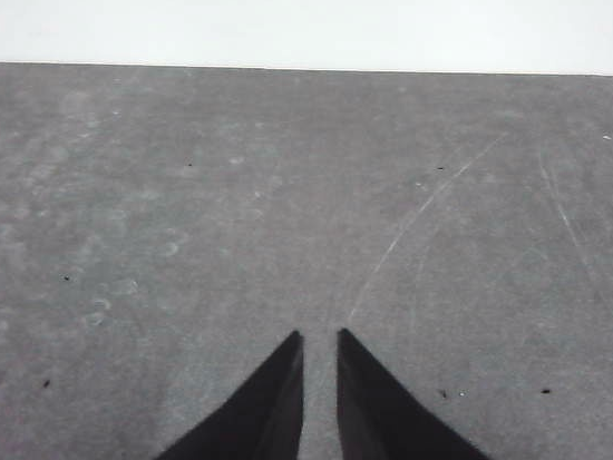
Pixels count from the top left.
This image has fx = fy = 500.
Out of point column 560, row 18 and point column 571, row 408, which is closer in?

point column 571, row 408

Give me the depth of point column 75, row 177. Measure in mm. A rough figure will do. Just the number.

419

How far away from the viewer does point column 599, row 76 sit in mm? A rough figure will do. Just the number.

688

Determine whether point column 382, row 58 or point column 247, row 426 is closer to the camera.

point column 247, row 426

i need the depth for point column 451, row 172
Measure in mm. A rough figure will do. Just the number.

449

